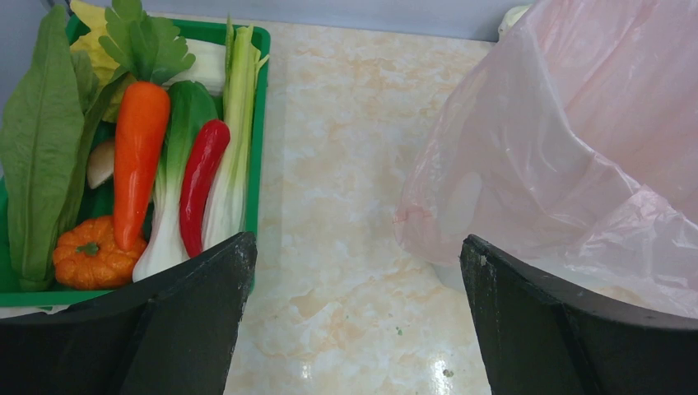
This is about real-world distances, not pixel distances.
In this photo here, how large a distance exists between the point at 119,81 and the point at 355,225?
31.1 centimetres

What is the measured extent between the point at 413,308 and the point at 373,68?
14.74 inches

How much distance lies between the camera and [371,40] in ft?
1.978

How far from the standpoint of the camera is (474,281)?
13.2cm

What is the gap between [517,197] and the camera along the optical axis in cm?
23.8

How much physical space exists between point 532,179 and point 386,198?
0.853 ft

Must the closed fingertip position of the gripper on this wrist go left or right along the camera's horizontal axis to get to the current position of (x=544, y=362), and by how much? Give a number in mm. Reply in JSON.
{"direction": "right", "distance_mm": 45}

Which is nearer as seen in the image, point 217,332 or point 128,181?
point 217,332

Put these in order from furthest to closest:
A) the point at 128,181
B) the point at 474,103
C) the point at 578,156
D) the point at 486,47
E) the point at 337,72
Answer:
the point at 486,47
the point at 337,72
the point at 128,181
the point at 474,103
the point at 578,156

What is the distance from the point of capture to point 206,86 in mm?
424

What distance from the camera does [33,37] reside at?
0.499 metres

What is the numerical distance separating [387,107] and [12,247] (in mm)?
465

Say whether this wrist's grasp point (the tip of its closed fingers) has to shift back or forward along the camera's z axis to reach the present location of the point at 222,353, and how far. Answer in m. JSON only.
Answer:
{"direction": "back", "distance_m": 0.033}

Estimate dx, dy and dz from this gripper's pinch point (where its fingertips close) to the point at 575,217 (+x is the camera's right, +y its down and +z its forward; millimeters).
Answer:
(130, -8, 58)

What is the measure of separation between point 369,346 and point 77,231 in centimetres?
31.6

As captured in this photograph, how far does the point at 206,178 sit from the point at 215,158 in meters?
0.024

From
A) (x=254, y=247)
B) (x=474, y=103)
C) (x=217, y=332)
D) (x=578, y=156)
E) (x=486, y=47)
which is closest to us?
(x=217, y=332)

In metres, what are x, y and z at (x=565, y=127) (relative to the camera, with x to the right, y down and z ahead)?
(0.118, -0.040, 0.199)

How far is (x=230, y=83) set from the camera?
419mm

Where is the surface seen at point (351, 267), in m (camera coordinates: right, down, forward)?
(-0.003, 0.083, 0.424)

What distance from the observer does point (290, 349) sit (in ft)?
1.230

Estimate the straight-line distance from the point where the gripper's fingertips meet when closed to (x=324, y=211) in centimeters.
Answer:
30.4

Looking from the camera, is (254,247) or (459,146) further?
(459,146)

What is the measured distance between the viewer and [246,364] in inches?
14.24

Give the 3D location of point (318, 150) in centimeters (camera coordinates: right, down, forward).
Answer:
(-5.0, -6.5, 48.9)

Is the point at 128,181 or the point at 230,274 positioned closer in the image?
the point at 230,274

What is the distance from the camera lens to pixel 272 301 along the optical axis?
39.3 cm
